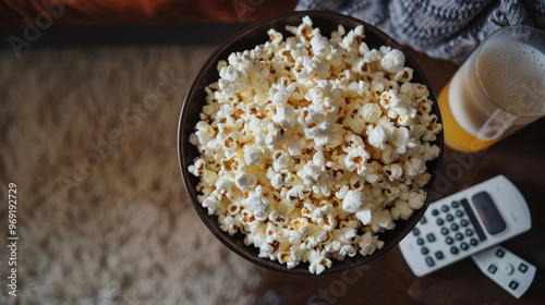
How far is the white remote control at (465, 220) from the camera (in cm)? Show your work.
Edges: (400, 250), (524, 197)
Real size across the line of sight ≈ 22.5 cm
Size in the image = √((524 − 400)² + (250 − 197)²) = 135 px
Focal length ≈ 420 px
Distance = focal length × real size / size in the image = 420 × 22.5 / 135 = 70.0 cm
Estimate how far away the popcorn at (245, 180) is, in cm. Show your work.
Edges: (234, 181), (257, 181)
Real size across the line of sight ≈ 2.7 cm
Size in the image = 257 − 234 = 23 px
Distance = focal length × real size / size in the image = 420 × 2.7 / 23 = 49.3 cm
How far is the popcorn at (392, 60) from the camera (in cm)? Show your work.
Edges: (380, 61), (405, 61)
Real size across the line of sight ≈ 3.1 cm
Size in the image = 405 − 380 = 25 px
Distance = focal length × real size / size in the image = 420 × 3.1 / 25 = 52.1 cm
